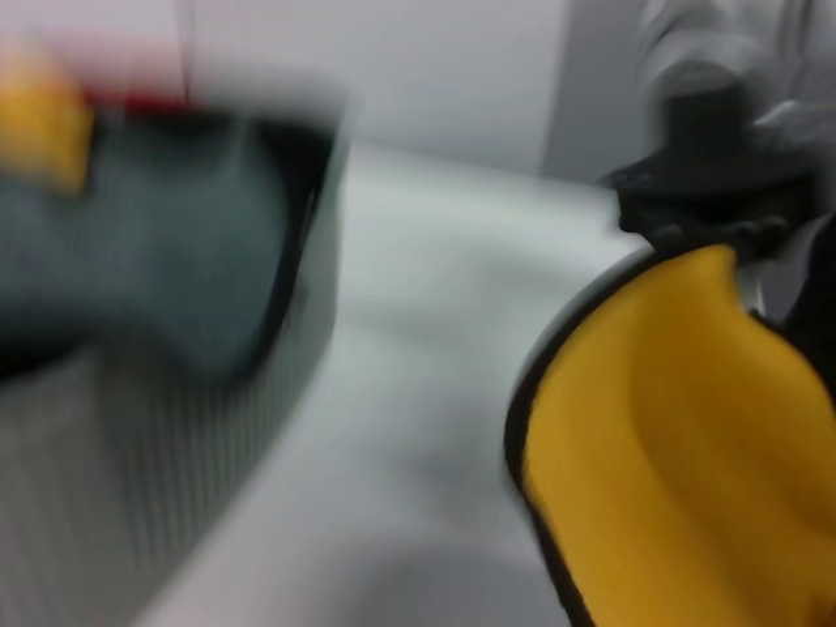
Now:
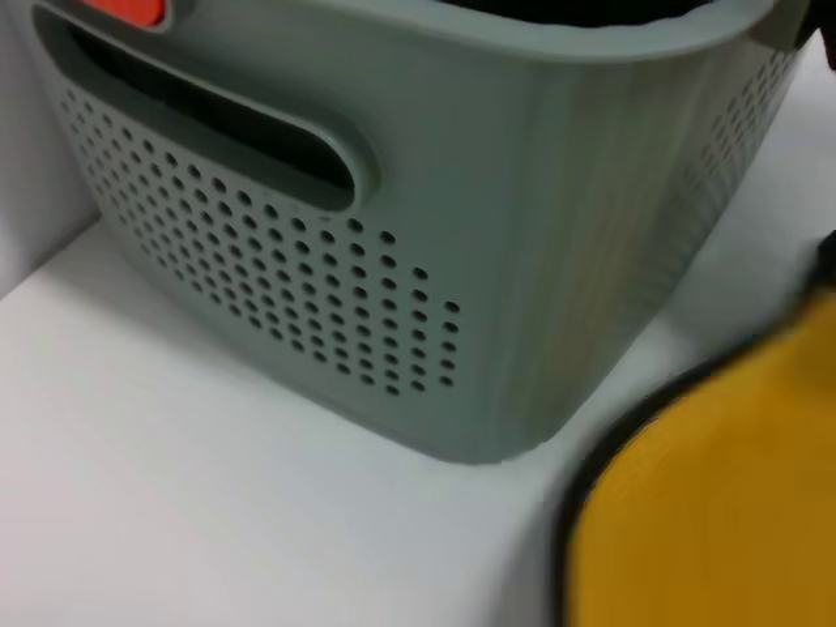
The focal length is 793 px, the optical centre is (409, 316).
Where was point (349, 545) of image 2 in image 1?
out of view
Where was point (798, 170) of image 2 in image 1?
[356, 396]
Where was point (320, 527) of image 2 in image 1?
out of view
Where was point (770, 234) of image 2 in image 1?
[332, 450]
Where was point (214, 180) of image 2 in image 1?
out of view
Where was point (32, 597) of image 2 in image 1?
out of view
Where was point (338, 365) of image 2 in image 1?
out of view
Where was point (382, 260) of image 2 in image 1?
out of view
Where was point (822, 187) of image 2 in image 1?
[373, 406]
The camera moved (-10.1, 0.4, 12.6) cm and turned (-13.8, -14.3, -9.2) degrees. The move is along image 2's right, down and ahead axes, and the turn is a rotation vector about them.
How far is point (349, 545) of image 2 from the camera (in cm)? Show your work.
Same point in image 1: out of view, so can't triangulate
Estimated depth ~ 29.7 cm
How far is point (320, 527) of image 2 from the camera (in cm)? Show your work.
Same point in image 1: out of view, so can't triangulate
Estimated depth ~ 30.1 cm
